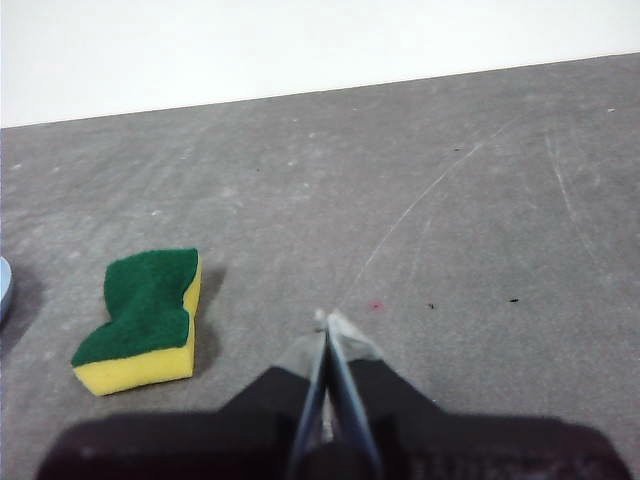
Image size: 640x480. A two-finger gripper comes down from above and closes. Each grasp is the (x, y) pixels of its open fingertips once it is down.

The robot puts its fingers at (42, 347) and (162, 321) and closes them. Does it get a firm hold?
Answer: No

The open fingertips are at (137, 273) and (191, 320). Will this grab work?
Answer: No

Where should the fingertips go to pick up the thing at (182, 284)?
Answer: [[97, 323], [206, 310]]

